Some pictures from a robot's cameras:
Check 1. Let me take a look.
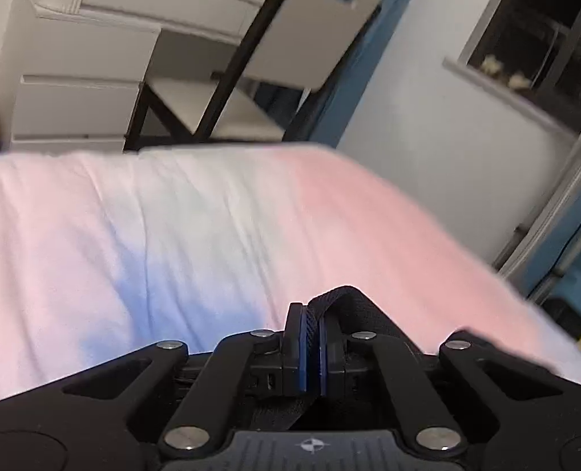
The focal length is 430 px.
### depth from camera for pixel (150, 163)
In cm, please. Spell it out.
Forty-one centimetres

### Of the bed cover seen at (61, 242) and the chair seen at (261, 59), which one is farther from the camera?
The chair

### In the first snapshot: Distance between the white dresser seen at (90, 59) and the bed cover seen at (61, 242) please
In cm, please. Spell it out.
Eighty-four centimetres

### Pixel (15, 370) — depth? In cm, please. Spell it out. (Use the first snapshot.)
Nineteen centimetres

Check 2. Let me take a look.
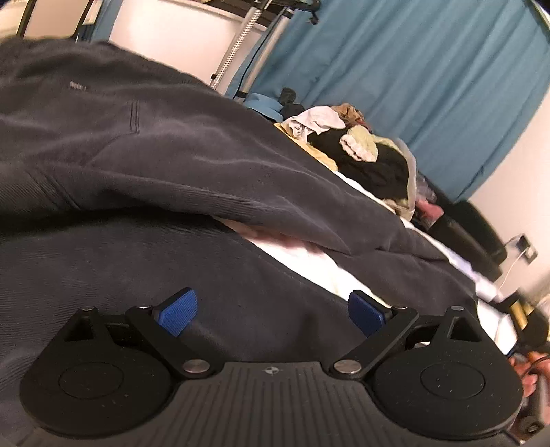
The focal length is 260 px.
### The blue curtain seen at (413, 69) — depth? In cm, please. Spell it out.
One hundred six centimetres

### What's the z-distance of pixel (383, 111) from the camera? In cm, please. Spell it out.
One hundred twenty-five centimetres

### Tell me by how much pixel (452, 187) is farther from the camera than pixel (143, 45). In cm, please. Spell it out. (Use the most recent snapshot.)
Forty-one centimetres

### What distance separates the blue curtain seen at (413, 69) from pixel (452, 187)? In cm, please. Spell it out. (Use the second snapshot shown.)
Eighty-nine centimetres

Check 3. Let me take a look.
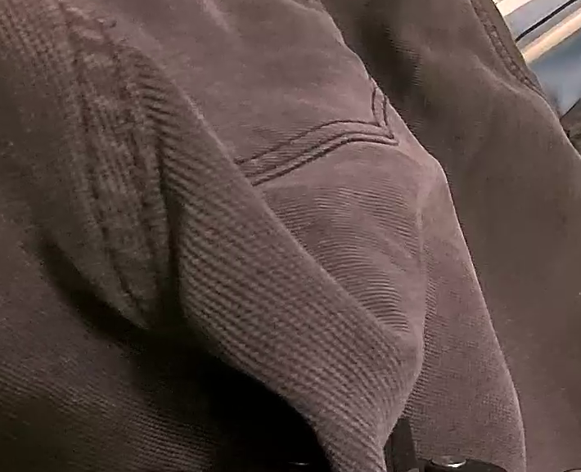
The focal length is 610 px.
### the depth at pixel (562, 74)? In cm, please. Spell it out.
One hundred twenty-three centimetres

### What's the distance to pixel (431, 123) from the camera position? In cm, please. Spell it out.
Twenty-five centimetres

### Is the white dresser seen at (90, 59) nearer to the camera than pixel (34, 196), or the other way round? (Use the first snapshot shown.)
Pixel (34, 196)

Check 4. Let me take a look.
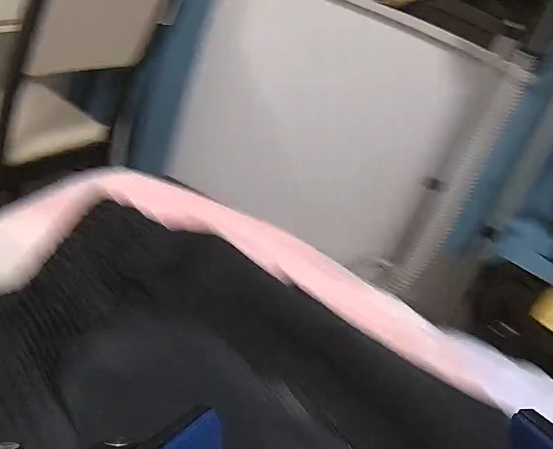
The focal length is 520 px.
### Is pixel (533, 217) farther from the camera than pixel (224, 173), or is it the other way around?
Pixel (224, 173)

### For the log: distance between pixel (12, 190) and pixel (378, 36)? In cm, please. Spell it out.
One hundred one centimetres

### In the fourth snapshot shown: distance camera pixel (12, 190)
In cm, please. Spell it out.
Ninety-eight centimetres

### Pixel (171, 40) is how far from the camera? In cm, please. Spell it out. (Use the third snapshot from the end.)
One hundred eight centimetres

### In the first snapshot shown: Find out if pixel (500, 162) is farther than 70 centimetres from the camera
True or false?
True

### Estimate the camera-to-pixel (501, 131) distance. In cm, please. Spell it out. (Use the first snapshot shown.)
One hundred thirty-eight centimetres

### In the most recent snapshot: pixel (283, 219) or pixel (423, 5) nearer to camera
Pixel (423, 5)

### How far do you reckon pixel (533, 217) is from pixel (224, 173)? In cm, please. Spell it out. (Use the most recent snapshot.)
Ninety-six centimetres

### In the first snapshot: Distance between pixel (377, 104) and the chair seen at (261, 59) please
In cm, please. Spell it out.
Eighty-six centimetres

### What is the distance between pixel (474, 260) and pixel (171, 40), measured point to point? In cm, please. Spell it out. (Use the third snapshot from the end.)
One hundred ninety-six centimetres

